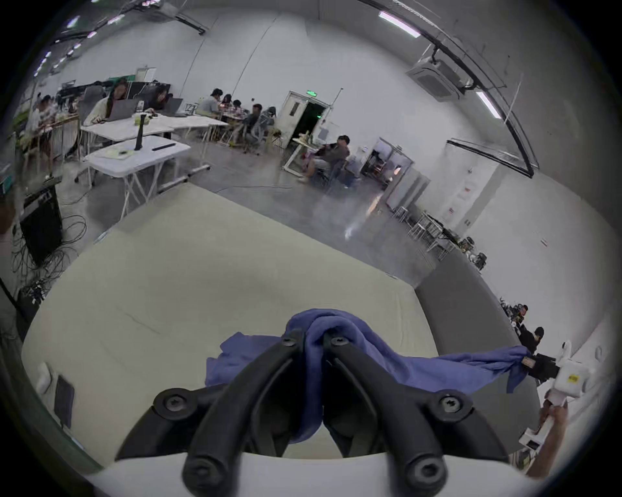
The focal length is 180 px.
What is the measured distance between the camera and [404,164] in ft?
19.797

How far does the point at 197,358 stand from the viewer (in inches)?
16.46

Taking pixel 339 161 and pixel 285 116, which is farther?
pixel 285 116

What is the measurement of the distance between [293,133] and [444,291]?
251.96 inches

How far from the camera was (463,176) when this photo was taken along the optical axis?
563.1 centimetres

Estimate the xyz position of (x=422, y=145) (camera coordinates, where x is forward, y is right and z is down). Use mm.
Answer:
(5292, 4109, -3840)

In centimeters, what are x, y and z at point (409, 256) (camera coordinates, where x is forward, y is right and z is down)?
(354.0, 207.8, 15.6)

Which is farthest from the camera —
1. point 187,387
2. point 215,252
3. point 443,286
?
point 443,286

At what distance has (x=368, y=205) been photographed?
16.345ft

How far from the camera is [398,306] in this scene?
3.595 feet

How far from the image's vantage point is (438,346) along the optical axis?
90.4cm

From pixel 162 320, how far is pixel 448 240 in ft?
18.190

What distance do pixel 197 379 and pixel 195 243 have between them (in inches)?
22.46

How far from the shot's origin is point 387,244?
3429 millimetres

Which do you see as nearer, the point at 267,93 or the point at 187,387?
the point at 187,387

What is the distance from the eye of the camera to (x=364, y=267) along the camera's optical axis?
126.6 centimetres

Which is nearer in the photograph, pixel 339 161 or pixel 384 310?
pixel 384 310

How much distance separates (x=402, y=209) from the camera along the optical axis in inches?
224.41

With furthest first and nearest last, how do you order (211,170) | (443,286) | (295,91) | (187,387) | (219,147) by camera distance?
(295,91) → (219,147) → (211,170) → (443,286) → (187,387)

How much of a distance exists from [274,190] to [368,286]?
2.249 m

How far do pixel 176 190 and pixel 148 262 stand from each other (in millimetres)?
609

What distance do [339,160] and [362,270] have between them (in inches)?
120.82

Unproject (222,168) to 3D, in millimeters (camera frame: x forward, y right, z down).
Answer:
(2572, -1437, -1315)
